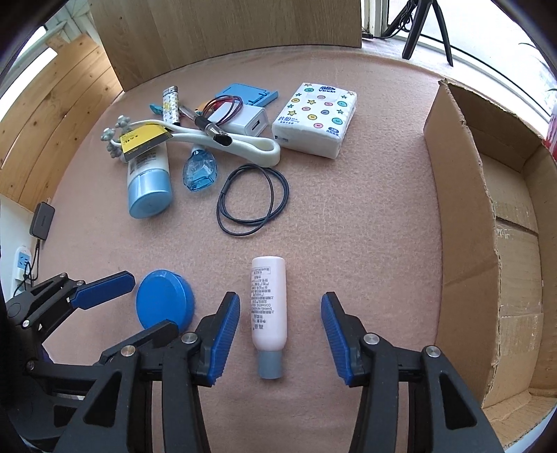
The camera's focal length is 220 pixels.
To reach the lighter from the image centre, should the gripper move towards or away from the image's right edge?
a) away from b) towards
=> a
Which half, top or bottom, does the lighter occupy after the frame is given a three-quarter turn clockwise?
a) bottom b) top
=> a
